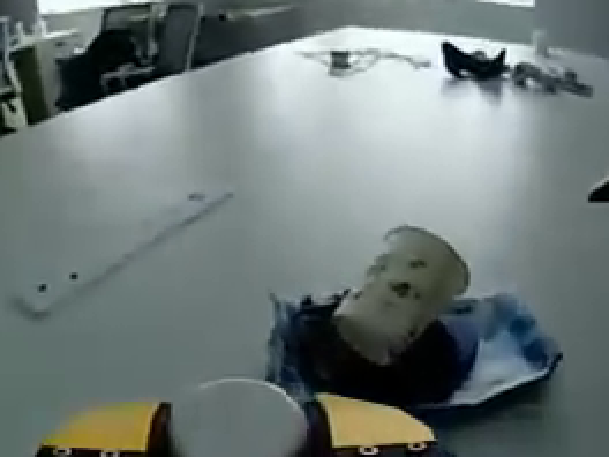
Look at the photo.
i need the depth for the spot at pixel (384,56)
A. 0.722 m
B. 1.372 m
B
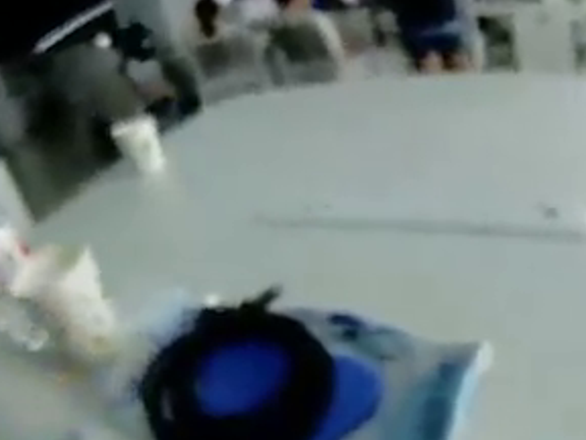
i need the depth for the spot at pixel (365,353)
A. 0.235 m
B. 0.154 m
A
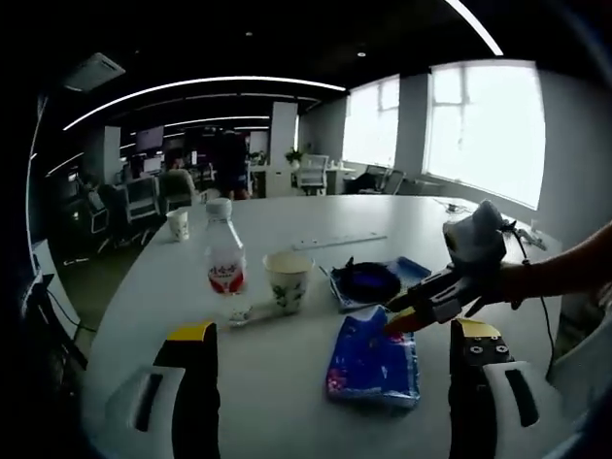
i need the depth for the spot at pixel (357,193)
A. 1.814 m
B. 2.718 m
B
